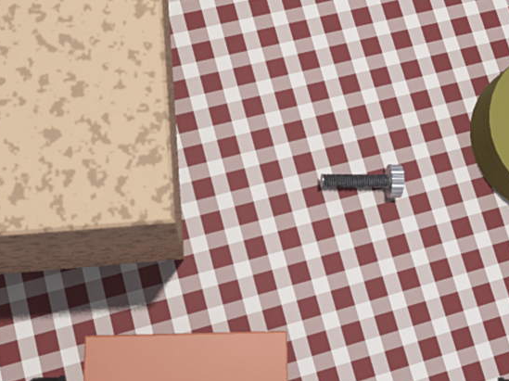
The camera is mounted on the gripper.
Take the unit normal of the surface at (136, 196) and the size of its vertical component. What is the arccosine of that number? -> around 0°
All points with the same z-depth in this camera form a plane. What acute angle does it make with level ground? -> around 11°
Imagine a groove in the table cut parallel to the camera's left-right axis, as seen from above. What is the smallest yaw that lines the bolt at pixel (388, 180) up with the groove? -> around 0°
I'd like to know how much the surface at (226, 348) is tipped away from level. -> around 0°
